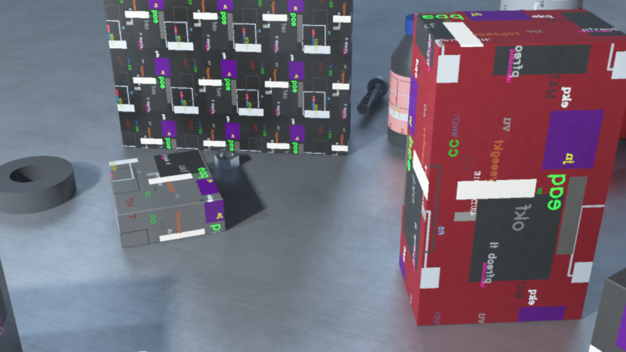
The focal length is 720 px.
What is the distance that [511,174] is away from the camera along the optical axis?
0.399m

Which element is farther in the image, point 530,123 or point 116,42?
point 116,42

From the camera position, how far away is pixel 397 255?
1.688ft

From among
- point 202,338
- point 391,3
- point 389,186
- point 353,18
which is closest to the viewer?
point 202,338

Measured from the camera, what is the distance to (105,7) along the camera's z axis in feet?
2.028

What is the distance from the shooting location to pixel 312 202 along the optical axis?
0.584 meters

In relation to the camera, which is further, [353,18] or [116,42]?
[353,18]

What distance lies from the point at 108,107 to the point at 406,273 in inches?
16.83

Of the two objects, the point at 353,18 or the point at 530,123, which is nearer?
the point at 530,123

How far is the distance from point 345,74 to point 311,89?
3.3 centimetres

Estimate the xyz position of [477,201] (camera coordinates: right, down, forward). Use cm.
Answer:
(9.3, 1.4, 40.6)

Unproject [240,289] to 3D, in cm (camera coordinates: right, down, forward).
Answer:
(-4.8, 7.6, 47.9)

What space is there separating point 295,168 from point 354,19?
50.5 cm

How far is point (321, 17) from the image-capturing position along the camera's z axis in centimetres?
60.5

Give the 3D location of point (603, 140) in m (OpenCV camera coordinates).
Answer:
(0.158, -0.020, 0.393)

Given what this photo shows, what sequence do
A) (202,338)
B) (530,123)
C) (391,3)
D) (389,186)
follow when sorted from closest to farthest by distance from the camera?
(530,123), (202,338), (389,186), (391,3)

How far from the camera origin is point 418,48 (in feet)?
1.359

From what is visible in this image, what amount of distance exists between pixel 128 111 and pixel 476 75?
15.18 inches

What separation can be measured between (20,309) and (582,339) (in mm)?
351

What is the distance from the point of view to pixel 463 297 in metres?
0.436

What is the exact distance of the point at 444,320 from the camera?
44.4 centimetres

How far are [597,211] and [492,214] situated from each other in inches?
2.40

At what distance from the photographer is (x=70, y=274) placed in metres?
0.495
